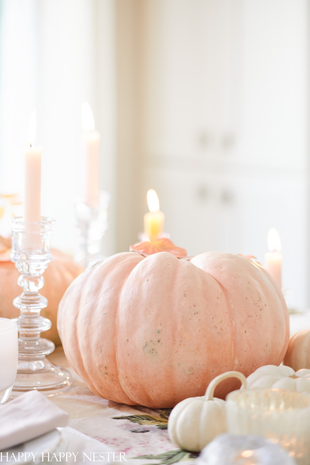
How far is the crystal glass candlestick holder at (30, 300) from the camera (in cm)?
128.2
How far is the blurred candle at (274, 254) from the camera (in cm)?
139.3
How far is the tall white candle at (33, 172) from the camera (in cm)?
128.0
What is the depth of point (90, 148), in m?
1.60
